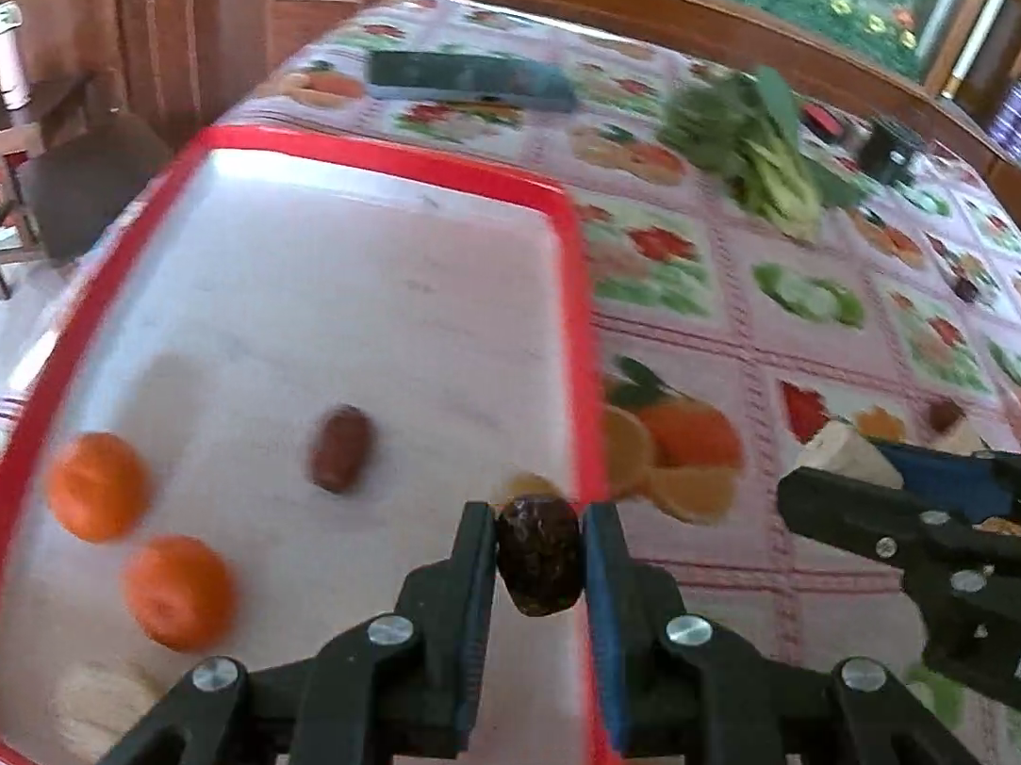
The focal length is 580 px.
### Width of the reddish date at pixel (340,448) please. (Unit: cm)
roughly 2.1 centimetres

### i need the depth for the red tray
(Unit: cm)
roughly 23.5 centimetres

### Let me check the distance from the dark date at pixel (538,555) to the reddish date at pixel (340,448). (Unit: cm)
roughly 9.8 centimetres

